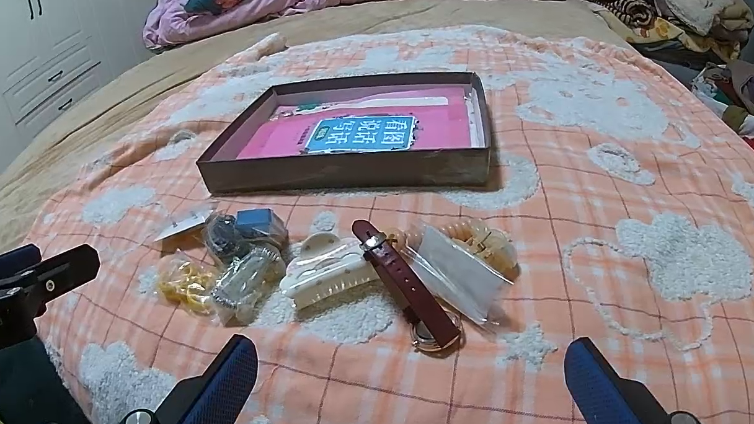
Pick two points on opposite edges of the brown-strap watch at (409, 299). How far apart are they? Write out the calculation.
Actual span ≈ 10.2 cm
Edges: (352, 226), (448, 348)
Span in pixels = √((448 - 352)² + (348 - 226)²) = 155 px
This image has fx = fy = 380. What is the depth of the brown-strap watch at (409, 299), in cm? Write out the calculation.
Depth = focal length · actual span / span in pixels = 380 · 10.2 / 155 = 25.0 cm
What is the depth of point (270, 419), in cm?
21.0
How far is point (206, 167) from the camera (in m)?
0.35
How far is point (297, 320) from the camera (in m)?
0.26
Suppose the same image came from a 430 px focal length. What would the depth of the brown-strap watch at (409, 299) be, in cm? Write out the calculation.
Depth = focal length · actual span / span in pixels = 430 · 10.2 / 155 = 28.3 cm
